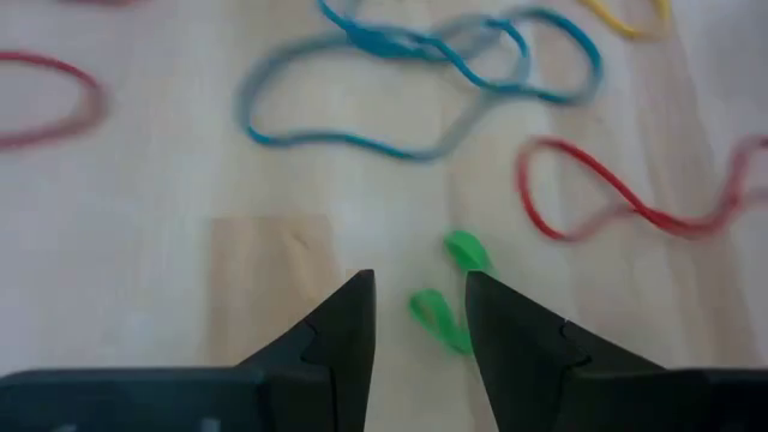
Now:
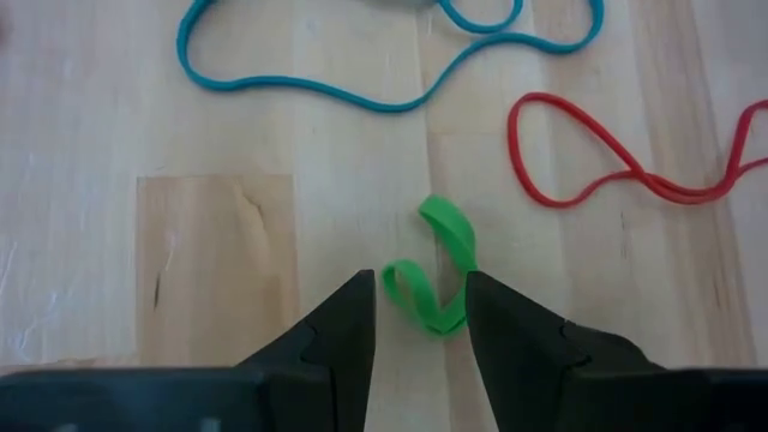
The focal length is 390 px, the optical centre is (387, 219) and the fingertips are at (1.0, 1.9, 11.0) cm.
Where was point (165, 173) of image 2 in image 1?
[228, 214]
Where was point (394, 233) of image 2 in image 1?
[420, 265]
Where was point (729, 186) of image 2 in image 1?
[725, 218]
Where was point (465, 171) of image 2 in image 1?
[480, 209]
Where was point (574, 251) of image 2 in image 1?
[582, 279]
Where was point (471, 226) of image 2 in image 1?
[487, 256]
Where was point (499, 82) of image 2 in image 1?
[510, 130]
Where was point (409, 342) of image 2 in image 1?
[433, 361]
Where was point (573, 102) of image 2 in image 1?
[576, 146]
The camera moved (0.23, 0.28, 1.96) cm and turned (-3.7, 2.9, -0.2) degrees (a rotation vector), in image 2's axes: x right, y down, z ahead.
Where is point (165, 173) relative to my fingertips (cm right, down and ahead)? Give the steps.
Match in image 1: (228, 214)
Lens distortion: small
With the camera's turn undone = (228, 214) rotated by (3.7, -2.9, 0.2) degrees = (204, 188)
Disparity in x = 204 - 165 = 39 px
Pixels from centre = 204 - 387 = -183 px
Depth = (focal length · move right - pixels from centre · move ahead) / disparity = (390 · 0.23 - (-183) · 1.96) / 39 = (89.7 - (-358.68)) / 39 = 448.38 / 39 = 11.5 cm
Right of the camera = (x - centre x) · depth / focal length = (165 - 387) · 11.5 / 390 = -6.5 cm
Down from the camera = (y - centre y) · depth / focal length = (173 - 219) · 11.5 / 390 = -1.4 cm
Offset = (right, down, depth) - fingertips = (-6.5, -1.4, 11.5) - (1.0, 1.9, 11.0) = (-7.5, -3.3, 0.5) cm
Would closing now pinch that exact spot? no
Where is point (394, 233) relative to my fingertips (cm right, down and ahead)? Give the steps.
Match in image 1: (420, 265)
Lens distortion: small
With the camera's turn undone = (420, 265) rotated by (3.7, -2.9, 0.2) degrees = (400, 240)
Disparity in y = 240 - 233 = 7 px, too small to triangulate
Estimated depth ≈ 12.2 cm
Right of the camera = (x - centre x) · depth / focal length = (394 - 387) · 12.2 / 390 = 0.2 cm
Down from the camera = (y - centre y) · depth / focal length = (233 - 219) · 12.2 / 390 = 0.4 cm
Offset = (right, down, depth) - fingertips = (0.2, 0.4, 12.2) - (1.0, 1.9, 11.0) = (-0.8, -1.5, 1.2) cm
Would closing now pinch that exact spot? no
